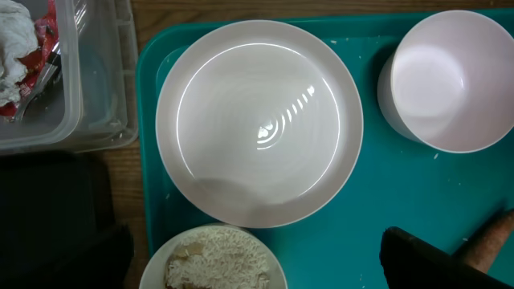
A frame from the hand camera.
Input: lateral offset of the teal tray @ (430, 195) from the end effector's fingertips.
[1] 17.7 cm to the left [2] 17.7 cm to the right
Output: 2
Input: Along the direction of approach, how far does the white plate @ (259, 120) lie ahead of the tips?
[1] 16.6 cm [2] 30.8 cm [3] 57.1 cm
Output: 1
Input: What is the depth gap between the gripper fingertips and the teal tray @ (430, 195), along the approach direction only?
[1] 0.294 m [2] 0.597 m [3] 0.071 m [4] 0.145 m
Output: 4
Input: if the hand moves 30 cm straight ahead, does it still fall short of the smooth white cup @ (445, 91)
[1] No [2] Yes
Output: 1
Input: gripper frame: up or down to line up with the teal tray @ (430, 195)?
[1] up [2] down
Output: 2
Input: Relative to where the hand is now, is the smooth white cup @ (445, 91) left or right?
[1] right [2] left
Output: 1
